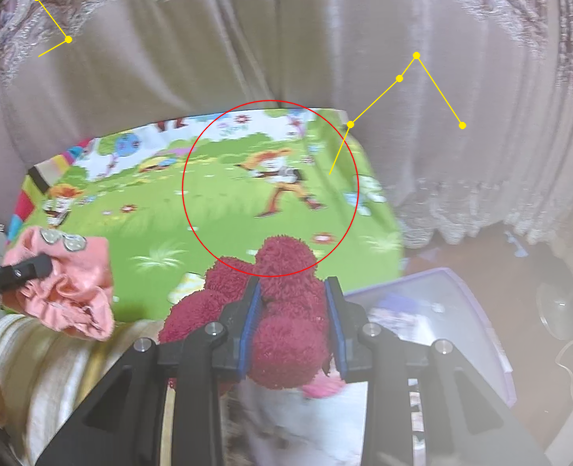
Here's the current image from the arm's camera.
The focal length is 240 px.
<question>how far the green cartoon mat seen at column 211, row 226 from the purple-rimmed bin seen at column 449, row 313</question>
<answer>I get 41.4 cm.</answer>
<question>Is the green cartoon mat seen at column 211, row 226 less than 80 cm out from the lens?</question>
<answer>Yes</answer>
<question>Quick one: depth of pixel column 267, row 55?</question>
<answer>Its depth is about 54.4 cm.</answer>
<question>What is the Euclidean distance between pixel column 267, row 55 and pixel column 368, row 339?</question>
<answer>~70.8 cm</answer>
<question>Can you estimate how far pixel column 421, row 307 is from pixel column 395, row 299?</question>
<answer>approx 11.2 cm</answer>
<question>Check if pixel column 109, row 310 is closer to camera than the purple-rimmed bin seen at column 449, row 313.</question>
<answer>Yes</answer>
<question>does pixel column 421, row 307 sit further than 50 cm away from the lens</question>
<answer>No</answer>
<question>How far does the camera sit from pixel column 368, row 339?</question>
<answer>Looks like 7.2 cm.</answer>
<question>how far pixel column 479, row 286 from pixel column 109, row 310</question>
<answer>They're about 140.4 cm apart.</answer>
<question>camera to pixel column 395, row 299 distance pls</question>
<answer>The depth is 30.7 cm.</answer>
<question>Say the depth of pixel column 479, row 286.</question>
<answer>The depth is 95.0 cm.</answer>
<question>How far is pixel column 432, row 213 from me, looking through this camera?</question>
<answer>Pixel column 432, row 213 sits about 86.6 cm away.</answer>
